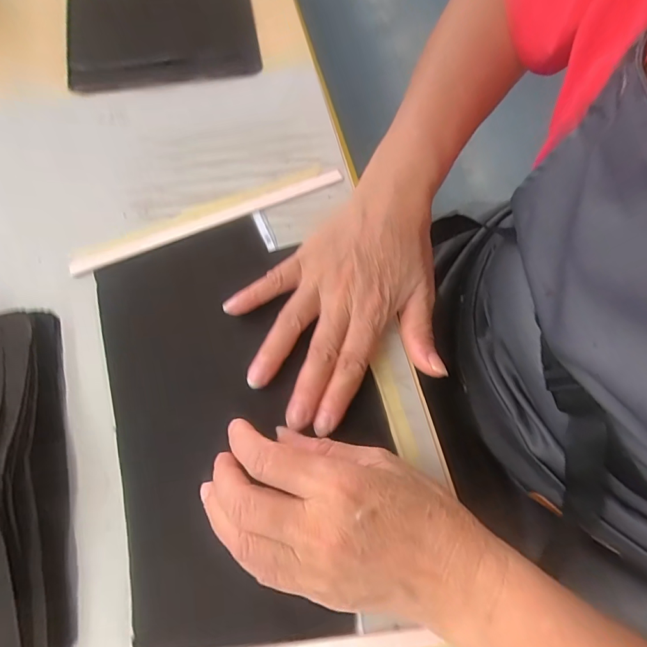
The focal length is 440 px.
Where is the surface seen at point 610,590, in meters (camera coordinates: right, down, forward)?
(0.214, 0.200, 0.327)

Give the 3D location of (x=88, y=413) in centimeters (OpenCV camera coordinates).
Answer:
(-15.9, 6.1, 29.7)

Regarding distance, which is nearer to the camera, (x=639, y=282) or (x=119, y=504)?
(x=639, y=282)

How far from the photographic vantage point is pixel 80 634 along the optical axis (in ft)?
0.813

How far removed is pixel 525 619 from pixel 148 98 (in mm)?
452

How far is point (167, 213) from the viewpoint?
348 millimetres

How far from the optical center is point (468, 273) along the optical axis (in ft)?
1.393

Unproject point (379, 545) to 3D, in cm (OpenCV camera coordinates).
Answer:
(2.6, 10.5, 20.7)

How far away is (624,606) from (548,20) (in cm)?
42.0

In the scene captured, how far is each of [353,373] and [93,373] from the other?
0.601ft

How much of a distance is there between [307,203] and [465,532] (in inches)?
10.01

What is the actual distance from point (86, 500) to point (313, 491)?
0.524 feet

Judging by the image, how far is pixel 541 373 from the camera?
1.007 feet

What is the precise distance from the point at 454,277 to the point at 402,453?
0.215 m

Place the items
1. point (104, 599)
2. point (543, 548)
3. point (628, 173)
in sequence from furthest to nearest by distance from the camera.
point (543, 548) → point (104, 599) → point (628, 173)

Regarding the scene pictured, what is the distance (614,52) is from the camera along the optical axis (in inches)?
9.22

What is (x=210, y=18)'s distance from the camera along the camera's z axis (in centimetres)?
54.9

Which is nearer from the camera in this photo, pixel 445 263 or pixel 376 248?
pixel 376 248

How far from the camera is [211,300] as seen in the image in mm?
344

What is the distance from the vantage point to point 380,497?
0.214 meters

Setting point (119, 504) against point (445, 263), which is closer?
point (119, 504)

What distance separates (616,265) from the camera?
0.689 feet

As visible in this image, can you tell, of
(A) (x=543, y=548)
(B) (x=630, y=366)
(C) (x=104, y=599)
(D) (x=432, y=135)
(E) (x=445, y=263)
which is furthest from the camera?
(E) (x=445, y=263)
